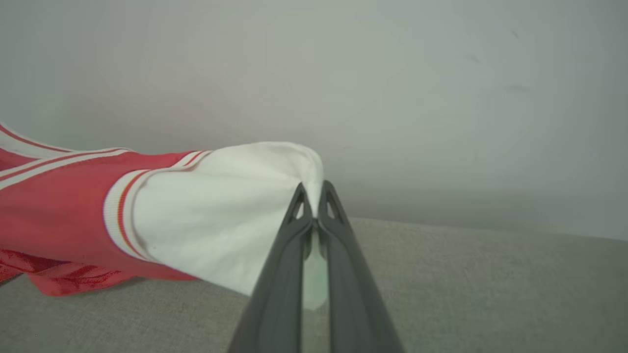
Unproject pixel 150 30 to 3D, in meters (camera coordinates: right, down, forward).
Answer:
(-0.161, -0.143, 0.231)

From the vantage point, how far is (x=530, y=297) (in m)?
0.16

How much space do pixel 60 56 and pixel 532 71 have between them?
504 millimetres

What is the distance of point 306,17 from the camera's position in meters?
0.21

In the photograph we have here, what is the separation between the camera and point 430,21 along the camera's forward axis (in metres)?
0.20

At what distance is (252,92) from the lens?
0.882 feet

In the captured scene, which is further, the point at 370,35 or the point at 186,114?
the point at 186,114

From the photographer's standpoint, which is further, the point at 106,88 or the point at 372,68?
the point at 106,88

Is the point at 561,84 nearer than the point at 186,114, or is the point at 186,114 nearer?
the point at 561,84

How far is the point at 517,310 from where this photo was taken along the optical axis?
155 mm

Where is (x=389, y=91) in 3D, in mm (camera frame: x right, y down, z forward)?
(81, -87, 251)

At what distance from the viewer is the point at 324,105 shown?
0.27 m

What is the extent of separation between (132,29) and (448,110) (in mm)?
338

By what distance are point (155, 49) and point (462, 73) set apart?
12.30 inches

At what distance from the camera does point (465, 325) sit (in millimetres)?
148

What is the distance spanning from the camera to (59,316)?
152 millimetres

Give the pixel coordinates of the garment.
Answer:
(215, 216)

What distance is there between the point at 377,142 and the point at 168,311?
0.26 m
